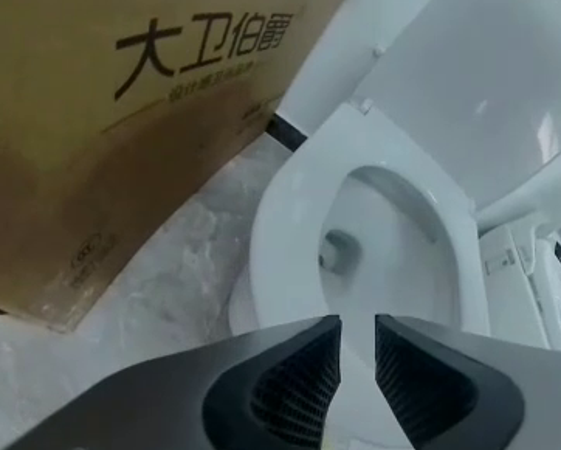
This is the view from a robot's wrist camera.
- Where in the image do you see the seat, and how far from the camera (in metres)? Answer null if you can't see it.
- (462, 267), 0.292 m
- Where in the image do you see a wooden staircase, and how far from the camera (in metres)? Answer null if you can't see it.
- null
